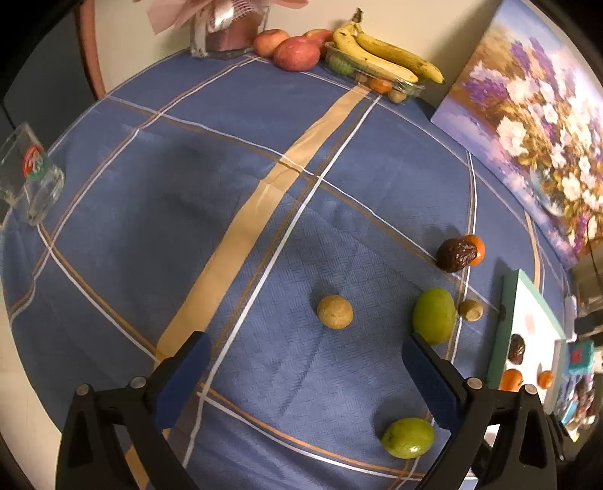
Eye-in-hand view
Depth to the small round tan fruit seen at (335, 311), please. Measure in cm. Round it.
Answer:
approximately 16 cm
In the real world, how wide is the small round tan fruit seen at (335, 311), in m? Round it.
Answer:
approximately 0.03 m
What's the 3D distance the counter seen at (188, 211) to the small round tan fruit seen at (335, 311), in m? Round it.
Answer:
approximately 0.15 m
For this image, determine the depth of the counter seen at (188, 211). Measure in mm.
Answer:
approximately 178 mm
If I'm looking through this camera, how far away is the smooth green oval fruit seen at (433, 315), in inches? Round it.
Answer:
approximately 6 in
